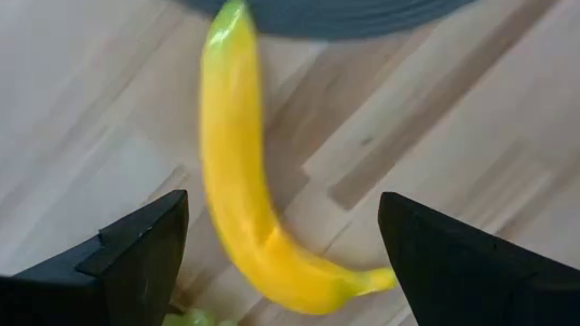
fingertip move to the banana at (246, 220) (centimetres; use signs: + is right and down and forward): (-1.7, +4.5, +6.6)
